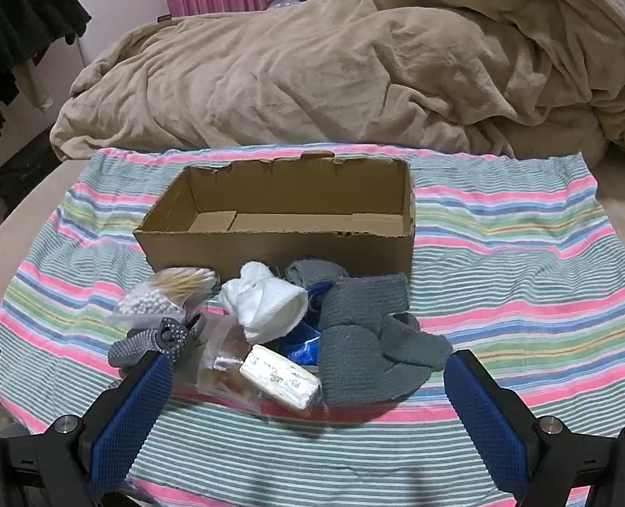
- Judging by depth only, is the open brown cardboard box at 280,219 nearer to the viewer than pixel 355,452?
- no
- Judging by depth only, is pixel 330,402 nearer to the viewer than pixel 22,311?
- yes
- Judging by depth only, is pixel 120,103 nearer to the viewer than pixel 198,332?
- no
